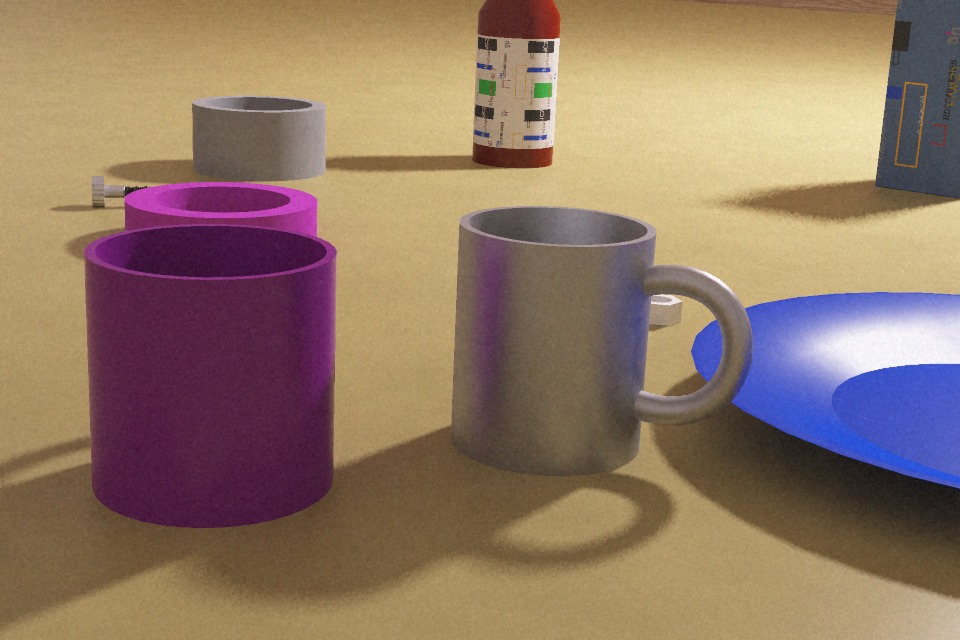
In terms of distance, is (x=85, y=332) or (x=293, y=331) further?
(x=85, y=332)

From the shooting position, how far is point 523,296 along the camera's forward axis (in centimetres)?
44.1

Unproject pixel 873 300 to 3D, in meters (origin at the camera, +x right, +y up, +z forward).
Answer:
(0.179, 0.009, 0.625)

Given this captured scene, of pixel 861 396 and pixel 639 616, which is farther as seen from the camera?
pixel 861 396

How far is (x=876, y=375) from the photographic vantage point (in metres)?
0.566

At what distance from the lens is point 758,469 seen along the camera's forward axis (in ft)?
1.541

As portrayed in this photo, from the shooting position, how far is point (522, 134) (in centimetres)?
105.1

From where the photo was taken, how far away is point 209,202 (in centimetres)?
80.1

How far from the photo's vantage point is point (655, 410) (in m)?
0.463

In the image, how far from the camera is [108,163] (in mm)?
999

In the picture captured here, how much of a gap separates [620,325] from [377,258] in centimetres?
31.7

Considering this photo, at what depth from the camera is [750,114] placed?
146.5 centimetres

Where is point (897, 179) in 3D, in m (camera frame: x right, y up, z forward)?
(0.316, 0.106, 1.037)

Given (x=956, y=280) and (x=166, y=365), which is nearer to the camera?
(x=166, y=365)

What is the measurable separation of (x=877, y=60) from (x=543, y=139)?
1.394m

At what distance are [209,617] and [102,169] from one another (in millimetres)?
677

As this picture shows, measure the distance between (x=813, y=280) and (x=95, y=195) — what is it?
1.405 feet

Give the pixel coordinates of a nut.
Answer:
[665,310]
